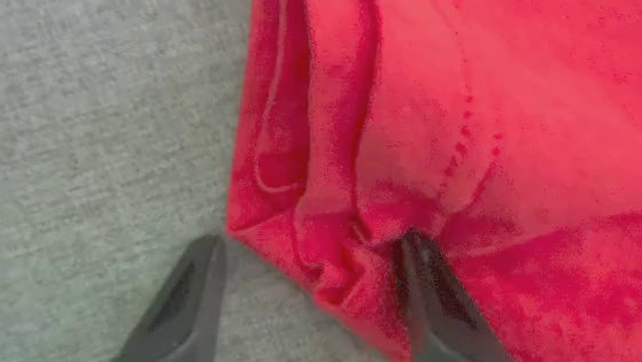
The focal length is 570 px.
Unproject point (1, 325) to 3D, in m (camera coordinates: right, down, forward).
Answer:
(-0.050, 0.022, 0.084)

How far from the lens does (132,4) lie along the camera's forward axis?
0.314 feet

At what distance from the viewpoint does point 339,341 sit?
0.10 meters

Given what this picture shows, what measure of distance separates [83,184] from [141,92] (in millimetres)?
18

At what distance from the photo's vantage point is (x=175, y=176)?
9.3cm

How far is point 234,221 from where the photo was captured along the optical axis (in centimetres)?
9.4

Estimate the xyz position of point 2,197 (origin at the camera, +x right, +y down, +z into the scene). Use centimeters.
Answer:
(-5.1, 0.2, 8.7)

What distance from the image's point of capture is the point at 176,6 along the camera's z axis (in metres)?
0.10

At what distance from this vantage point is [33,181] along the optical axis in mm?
88

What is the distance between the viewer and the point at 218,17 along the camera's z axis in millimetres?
98

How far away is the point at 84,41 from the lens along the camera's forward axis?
0.09 metres

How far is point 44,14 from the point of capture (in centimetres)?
9.2

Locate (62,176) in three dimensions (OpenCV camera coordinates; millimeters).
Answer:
(-42, -1, 89)
